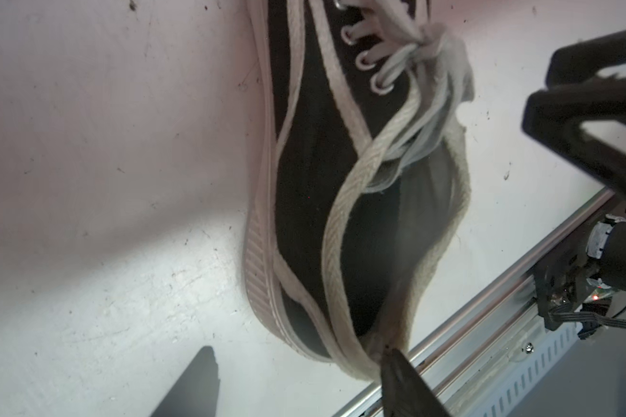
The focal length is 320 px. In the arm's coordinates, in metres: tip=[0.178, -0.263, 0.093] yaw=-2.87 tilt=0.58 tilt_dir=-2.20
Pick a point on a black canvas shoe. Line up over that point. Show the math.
Black canvas shoe: pixel (363, 190)
Spot straight below the gripper: (224, 271)
Offset right in the picture ≈ 0.039 m
Offset up in the picture ≈ 0.044 m
Picture right, in the arm's axes = (cos(yaw), sin(yaw)) = (cos(-2.87), sin(-2.87)) = (-0.963, -0.268)
Picture up, in the arm's axes = (-sin(yaw), cos(yaw)) = (0.268, -0.963)
Move = offset right · picture right + offset up · picture up = 0.039 · (-0.963, -0.268) + 0.044 · (0.268, -0.963) = (-0.026, -0.053) m
Goal = tip + move = (0.178, -0.263) + (-0.026, -0.053) = (0.152, -0.316) m
Distance to move = √((-0.026)² + (-0.053)²) = 0.059 m
Lined up already (within 0.02 m)? 0.059 ≥ 0.02, so no
